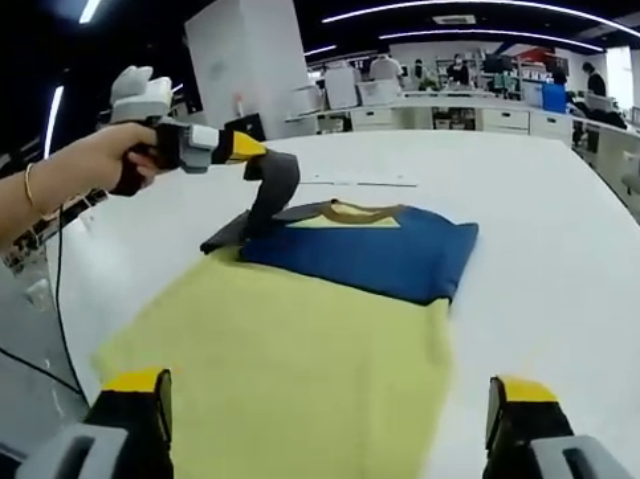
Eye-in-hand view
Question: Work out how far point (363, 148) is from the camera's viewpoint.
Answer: Roughly 783 millimeters.

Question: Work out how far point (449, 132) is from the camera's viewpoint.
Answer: Roughly 811 millimeters.

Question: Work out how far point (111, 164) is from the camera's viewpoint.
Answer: Roughly 201 millimeters.

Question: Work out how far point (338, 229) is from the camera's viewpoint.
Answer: Roughly 393 millimeters.

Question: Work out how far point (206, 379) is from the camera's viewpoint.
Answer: Roughly 214 millimeters.

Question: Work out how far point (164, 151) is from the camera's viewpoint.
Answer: Roughly 237 millimeters.

